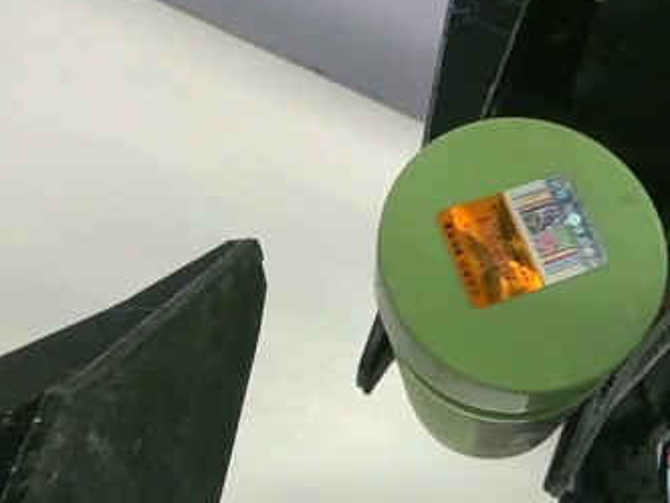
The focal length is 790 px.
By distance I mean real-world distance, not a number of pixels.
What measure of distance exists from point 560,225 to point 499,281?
1.5 centimetres

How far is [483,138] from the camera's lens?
0.447 feet

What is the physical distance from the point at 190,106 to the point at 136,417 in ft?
2.080

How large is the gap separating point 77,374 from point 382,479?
0.496 metres

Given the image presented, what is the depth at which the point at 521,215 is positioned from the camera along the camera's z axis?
0.428 ft

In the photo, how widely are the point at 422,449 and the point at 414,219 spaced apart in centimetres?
47.8

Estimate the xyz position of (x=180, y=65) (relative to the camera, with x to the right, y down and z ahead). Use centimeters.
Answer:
(-13.9, -17.0, 73.3)

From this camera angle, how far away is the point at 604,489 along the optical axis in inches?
23.44

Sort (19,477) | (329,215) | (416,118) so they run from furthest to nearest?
1. (416,118)
2. (329,215)
3. (19,477)

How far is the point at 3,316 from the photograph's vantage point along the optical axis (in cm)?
55.2

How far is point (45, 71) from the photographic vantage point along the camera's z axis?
68.0cm

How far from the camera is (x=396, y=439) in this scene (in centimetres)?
58.3

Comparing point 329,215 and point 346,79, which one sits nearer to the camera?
point 329,215

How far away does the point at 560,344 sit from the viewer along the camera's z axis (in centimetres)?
12.2

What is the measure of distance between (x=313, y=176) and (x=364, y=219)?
59mm

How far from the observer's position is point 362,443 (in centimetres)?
57.5

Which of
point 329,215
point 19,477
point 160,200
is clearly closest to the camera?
point 19,477

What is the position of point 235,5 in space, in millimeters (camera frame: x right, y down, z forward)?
(-105, -261, 835)

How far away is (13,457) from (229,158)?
623 millimetres

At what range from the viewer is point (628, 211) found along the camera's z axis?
128 mm

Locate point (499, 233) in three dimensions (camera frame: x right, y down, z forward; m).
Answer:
(0.027, -0.003, 0.130)

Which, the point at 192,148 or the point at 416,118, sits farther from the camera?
the point at 416,118
